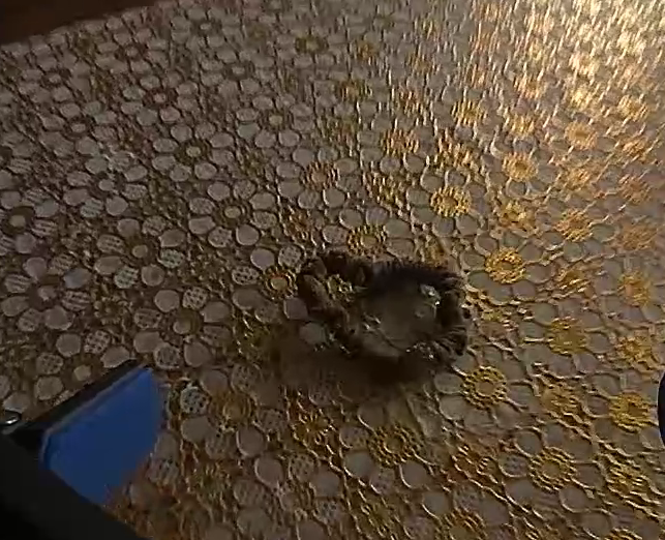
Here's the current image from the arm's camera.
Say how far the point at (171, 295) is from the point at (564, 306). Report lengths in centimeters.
About 17.8 centimeters, straight-line.
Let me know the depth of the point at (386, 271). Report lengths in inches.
About 13.4 inches.
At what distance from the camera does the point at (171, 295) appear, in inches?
Roughly 13.4 inches from the viewpoint.
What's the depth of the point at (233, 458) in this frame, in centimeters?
Its depth is about 29.9 centimeters.
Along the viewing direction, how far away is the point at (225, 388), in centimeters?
The point at (225, 388) sits about 31.7 centimeters away.
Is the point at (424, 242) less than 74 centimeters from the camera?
yes
